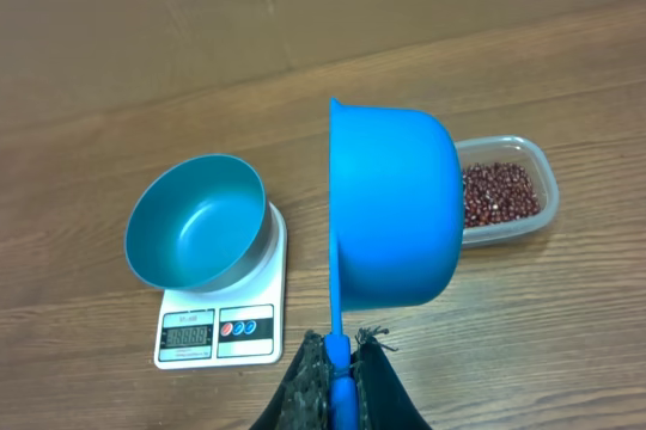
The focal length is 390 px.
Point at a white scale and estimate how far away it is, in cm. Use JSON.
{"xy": [220, 326], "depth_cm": 44.3}
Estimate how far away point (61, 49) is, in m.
0.62
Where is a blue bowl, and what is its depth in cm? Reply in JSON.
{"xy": [200, 220], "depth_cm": 49.8}
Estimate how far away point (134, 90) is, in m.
0.69
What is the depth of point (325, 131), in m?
0.58
